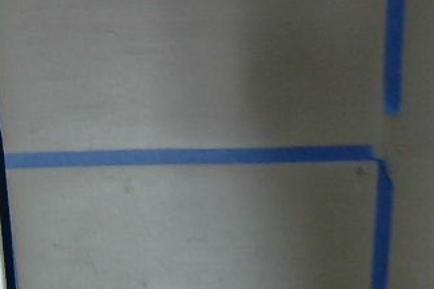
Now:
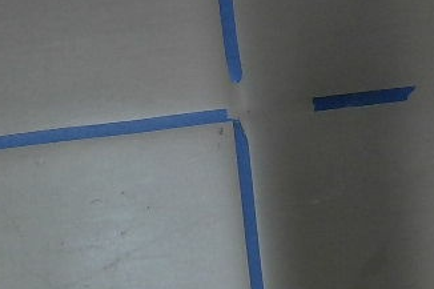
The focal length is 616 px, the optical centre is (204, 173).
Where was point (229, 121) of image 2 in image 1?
[373, 161]
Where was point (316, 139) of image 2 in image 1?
out of view
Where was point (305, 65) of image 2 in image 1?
out of view
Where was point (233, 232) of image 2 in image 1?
out of view
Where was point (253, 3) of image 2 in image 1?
[429, 18]
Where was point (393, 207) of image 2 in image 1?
out of view
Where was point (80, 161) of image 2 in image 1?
[179, 191]
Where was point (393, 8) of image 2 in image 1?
out of view
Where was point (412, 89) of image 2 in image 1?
out of view
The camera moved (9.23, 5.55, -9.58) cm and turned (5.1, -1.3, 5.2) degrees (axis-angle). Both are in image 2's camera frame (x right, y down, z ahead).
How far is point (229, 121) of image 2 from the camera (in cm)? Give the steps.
In image 1: (373, 161)
Lens distortion: small
Corrected for the turn = (373, 161) rotated by (-5.1, 1.3, -5.2) degrees = (389, 200)
Disparity in x = 389 − 229 = 160 px
Pixels from centre = 389 − 204 = 185 px
Depth = (focal length × move right − pixels from centre × move ahead) / disparity = (616 × 9.23 − 185 × (-9.58)) / 160 = (5685.68 − (-1772.3)) / 160 = 7457.98 / 160 = 46.6 cm
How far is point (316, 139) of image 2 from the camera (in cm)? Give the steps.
In image 1: out of view, so can't triangulate
Depth by eye ≈ 46.6 cm
